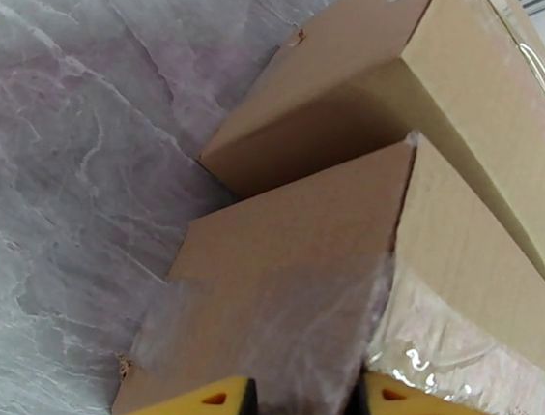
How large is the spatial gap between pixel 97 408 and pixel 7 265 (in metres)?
0.090

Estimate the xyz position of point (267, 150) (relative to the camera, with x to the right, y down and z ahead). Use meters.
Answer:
(-0.003, -0.026, 0.188)

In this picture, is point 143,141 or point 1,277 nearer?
point 1,277

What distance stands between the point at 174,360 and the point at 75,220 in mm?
96

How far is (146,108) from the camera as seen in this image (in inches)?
9.07

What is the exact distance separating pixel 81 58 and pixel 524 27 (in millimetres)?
243

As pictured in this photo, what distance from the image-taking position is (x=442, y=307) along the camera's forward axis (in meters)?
0.100

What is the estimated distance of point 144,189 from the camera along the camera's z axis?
0.736 feet

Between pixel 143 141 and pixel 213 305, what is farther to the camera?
pixel 143 141

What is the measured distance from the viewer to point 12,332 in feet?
0.553

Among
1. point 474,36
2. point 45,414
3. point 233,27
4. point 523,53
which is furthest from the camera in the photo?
point 233,27

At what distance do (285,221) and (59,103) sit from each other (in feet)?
0.496

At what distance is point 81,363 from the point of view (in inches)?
7.36

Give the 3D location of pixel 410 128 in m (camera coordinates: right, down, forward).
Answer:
(0.045, -0.026, 0.127)

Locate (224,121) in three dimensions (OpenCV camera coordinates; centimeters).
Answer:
(-3.1, -5.4, 25.6)

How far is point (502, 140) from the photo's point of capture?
0.426ft

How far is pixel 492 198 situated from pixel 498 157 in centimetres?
1.5

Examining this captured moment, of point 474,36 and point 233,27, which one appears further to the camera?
point 233,27

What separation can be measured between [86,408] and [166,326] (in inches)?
2.97

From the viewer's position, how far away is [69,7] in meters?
0.206

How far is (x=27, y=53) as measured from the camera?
0.190 meters

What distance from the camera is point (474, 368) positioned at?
0.106 metres

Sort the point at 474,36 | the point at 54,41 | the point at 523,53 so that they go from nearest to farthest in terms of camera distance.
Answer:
the point at 474,36, the point at 523,53, the point at 54,41
